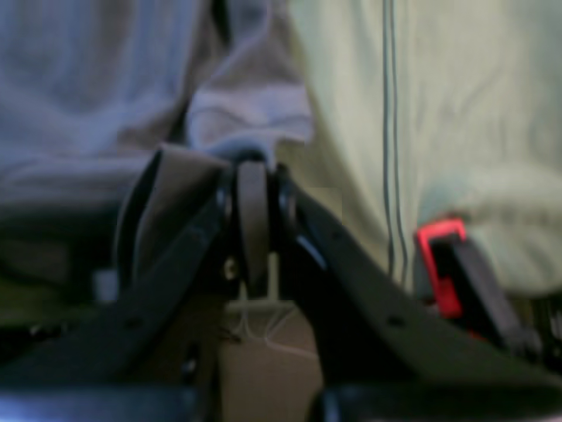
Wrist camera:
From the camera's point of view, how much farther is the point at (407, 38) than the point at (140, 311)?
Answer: About 16.8 centimetres
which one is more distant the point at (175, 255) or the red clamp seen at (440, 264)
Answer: The red clamp seen at (440, 264)
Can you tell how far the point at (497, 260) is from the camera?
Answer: About 21.4 centimetres
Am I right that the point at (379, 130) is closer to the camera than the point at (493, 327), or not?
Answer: Nope
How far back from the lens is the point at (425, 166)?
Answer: About 21.9 centimetres
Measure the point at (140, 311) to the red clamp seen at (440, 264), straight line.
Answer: About 19.2 centimetres
